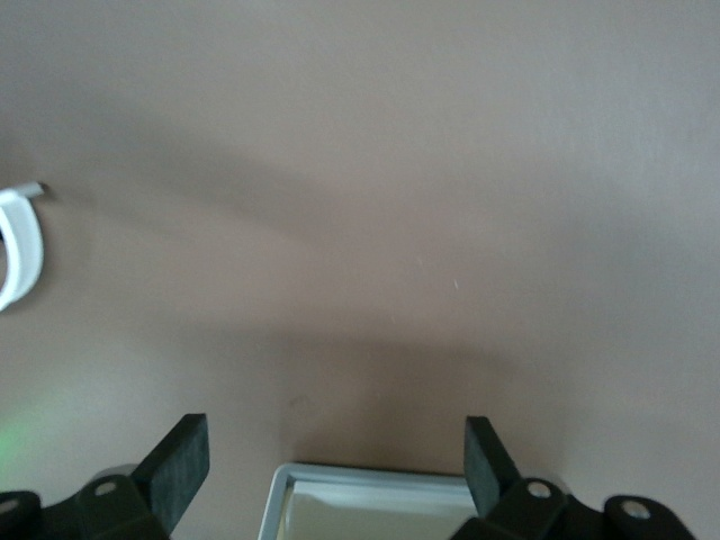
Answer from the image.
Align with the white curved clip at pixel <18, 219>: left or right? Left, I think.
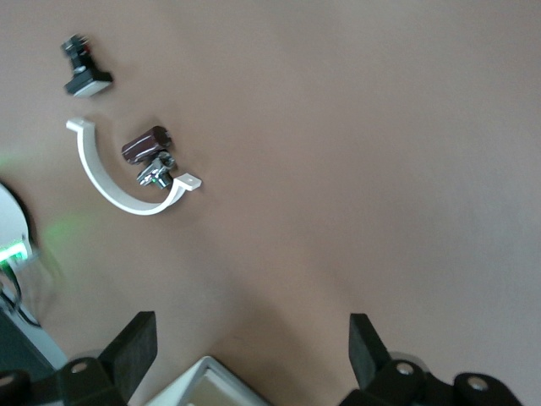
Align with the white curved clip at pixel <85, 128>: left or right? Left, I think.
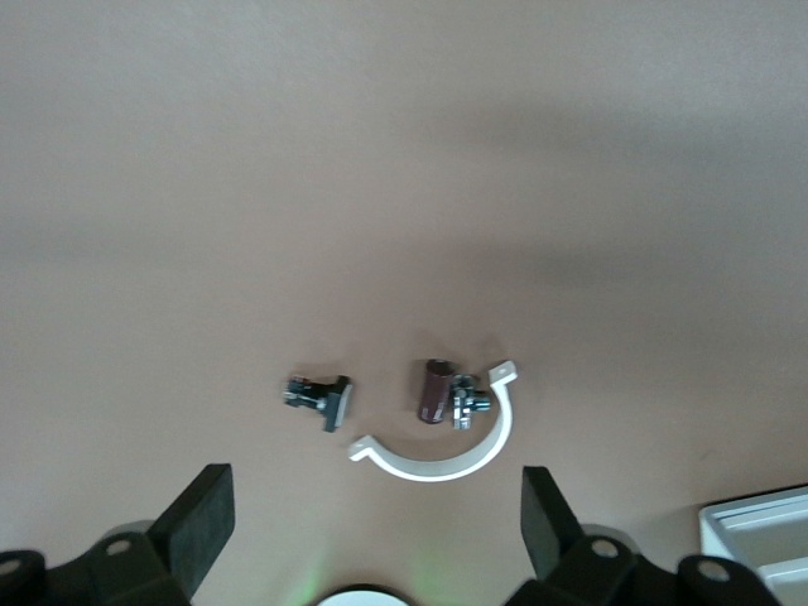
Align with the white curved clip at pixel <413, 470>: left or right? Right, I think.
